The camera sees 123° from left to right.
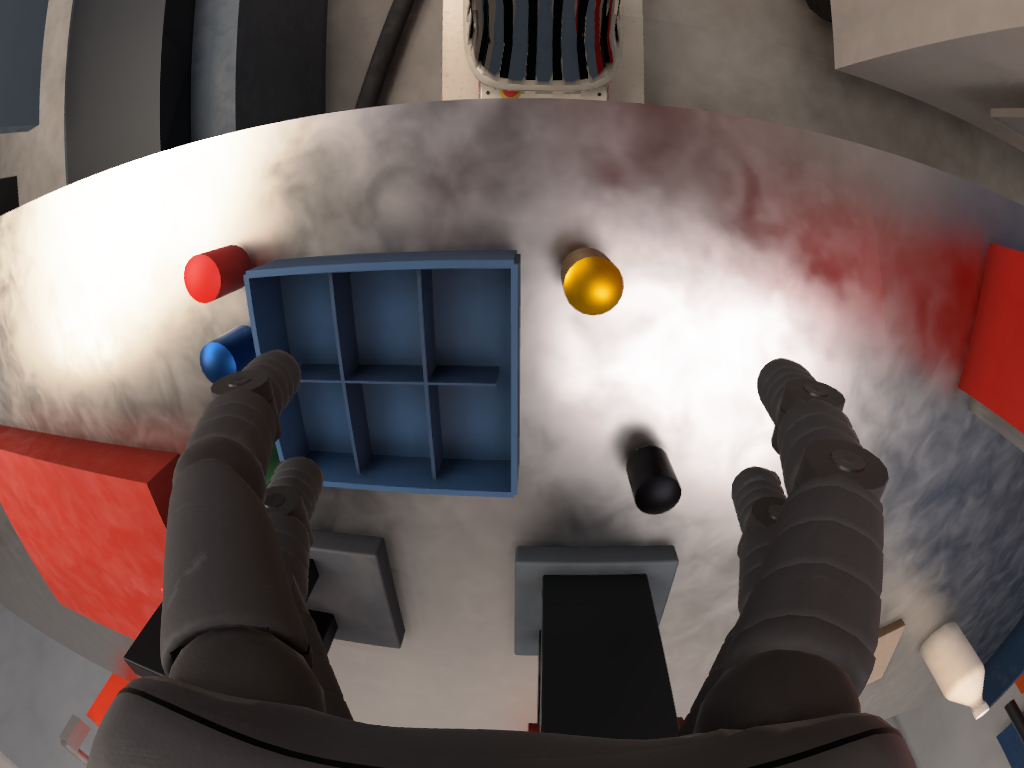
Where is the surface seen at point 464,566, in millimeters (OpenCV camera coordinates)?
(-55, 212, 526)

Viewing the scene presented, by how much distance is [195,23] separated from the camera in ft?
2.075

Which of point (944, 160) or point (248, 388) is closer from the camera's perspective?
point (248, 388)

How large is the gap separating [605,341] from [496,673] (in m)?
0.522

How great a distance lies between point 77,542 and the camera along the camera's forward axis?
1.644ft

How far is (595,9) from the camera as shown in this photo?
1.943 ft

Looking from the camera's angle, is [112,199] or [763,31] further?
[763,31]

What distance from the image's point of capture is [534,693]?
2.099 ft

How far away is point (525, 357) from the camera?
0.420 meters

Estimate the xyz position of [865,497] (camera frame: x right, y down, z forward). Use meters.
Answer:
(0.057, 0.018, 0.061)

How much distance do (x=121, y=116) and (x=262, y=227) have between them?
0.724 meters

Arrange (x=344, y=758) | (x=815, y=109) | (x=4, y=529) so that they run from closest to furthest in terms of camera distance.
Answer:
(x=344, y=758) < (x=4, y=529) < (x=815, y=109)

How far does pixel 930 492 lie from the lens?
1.520 feet

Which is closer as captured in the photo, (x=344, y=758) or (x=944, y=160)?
(x=344, y=758)

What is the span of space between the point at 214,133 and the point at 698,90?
3.852 feet

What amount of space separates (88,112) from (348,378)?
980mm

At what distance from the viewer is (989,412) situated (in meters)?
0.372

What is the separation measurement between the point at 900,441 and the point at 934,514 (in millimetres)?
193

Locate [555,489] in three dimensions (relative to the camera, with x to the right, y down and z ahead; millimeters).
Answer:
(44, 107, 475)

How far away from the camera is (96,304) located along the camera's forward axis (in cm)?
41.7

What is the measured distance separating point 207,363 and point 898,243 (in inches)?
26.37

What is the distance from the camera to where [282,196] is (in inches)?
14.54

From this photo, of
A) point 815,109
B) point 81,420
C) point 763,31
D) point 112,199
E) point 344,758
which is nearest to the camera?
point 344,758
